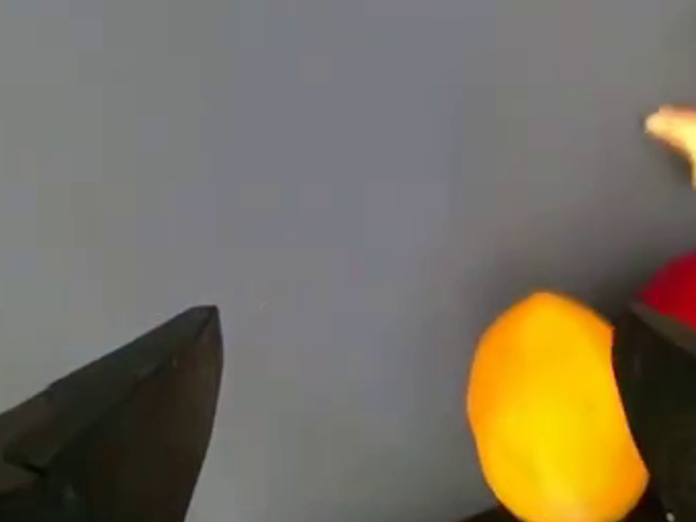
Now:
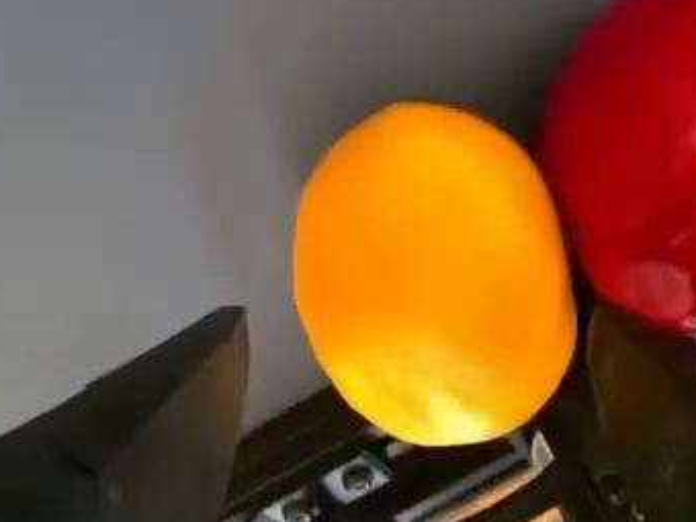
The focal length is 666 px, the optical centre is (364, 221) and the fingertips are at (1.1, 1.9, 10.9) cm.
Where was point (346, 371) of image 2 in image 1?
[493, 454]
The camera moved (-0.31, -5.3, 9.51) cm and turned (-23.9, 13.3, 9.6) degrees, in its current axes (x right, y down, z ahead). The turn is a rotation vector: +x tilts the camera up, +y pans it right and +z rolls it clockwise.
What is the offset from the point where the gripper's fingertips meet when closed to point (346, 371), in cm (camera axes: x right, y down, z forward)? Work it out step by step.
In image 1: (493, 454)
Lens distortion: small
Corrected for the turn = (493, 454) rotated by (23.9, -13.3, -9.6) degrees = (345, 155)
Disparity in y = 155 - 371 = -216 px
Pixels from centre = 155 - 221 = -66 px
Depth = (focal length · move down - pixels from centre · move ahead) / disparity = (666 · (-5.3) - (-66) · 9.51) / (-216) = (-3529.8 - (-627.66)) / (-216) = -2902.14 / (-216) = 13.4 cm
Right of the camera = (x - centre x) · depth / focal length = (346 - 364) · 13.4 / 666 = -0.4 cm
Down from the camera = (y - centre y) · depth / focal length = (371 - 221) · 13.4 / 666 = 3.0 cm
From the fingertips = (right, down, depth) - fingertips = (-0.4, 3.0, 13.4) - (1.1, 1.9, 10.9) = (-1.5, 1.1, 2.5) cm
Is that point where the fingertips would close? no
